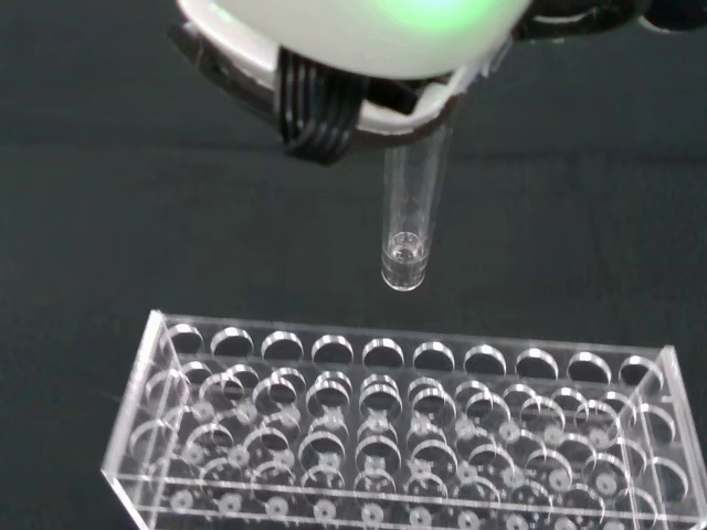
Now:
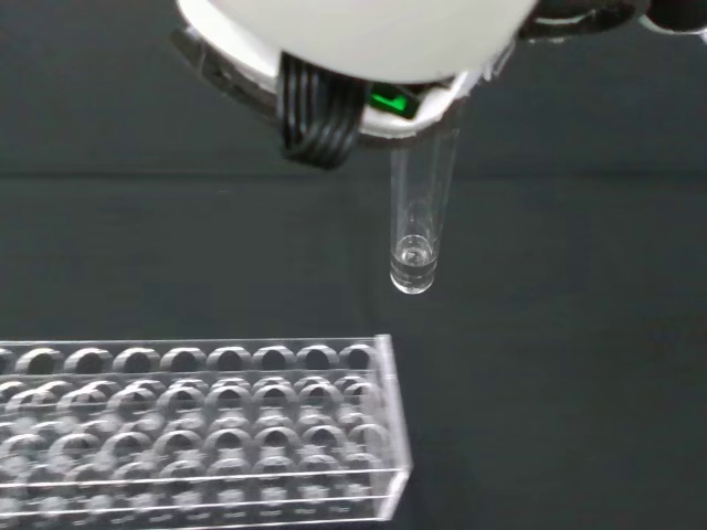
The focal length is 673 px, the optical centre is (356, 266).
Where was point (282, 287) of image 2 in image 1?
[513, 281]
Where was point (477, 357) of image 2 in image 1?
out of view
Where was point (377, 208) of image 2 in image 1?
[617, 196]
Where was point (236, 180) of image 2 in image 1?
[455, 161]
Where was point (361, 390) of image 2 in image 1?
[623, 409]
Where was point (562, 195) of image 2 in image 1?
out of view
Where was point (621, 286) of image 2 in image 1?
out of view
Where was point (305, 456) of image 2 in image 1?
[557, 480]
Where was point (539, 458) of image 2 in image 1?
out of view
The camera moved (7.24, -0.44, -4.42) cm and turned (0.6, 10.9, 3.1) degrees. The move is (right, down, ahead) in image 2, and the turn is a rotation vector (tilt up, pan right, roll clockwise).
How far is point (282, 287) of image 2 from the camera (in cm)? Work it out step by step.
Match in image 1: (513, 281)
Lens distortion: small
Corrected for the turn = (513, 281) rotated by (-0.6, -10.9, -3.1) degrees = (383, 283)
Parallax in x = 383 - 282 = 101 px
Pixels from centre = 383 - 356 = 27 px
Depth = (focal length * move right - pixels from centre * move ahead) / parallax = (673 * 7.24 - 27 * (-4.42)) / 101 = (4872.52 - (-119.34)) / 101 = 4991.86 / 101 = 49.4 cm
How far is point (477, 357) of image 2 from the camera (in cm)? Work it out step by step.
Match in image 1: out of view, so can't triangulate
Estimated depth ≈ 47.7 cm
